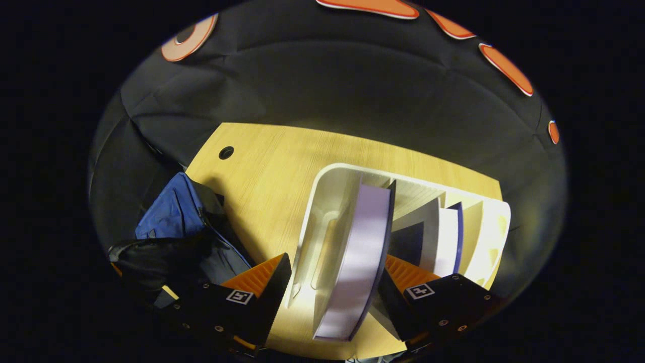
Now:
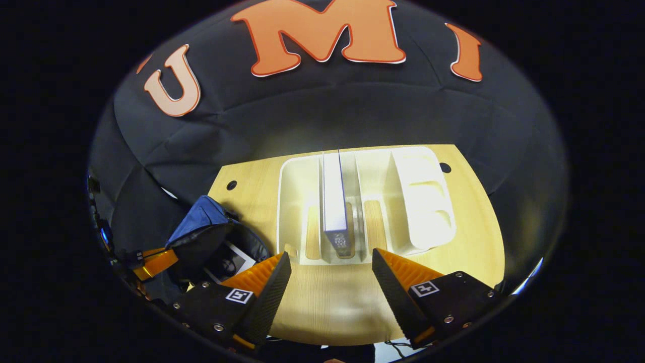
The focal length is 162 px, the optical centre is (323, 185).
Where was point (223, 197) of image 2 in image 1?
[212, 169]
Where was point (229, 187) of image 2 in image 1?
[222, 155]
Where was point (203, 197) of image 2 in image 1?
[181, 176]
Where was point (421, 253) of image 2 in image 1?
hidden
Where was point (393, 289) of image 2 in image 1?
on the gripper
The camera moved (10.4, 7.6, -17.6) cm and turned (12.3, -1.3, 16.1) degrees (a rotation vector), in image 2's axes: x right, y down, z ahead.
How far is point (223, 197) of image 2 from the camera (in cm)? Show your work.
In image 1: (212, 169)
Lens distortion: too large to triangulate
Depth by eye ~ 56.4 cm
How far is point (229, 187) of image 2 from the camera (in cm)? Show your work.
In image 1: (222, 155)
Lens distortion: too large to triangulate
Depth by eye ~ 59.2 cm
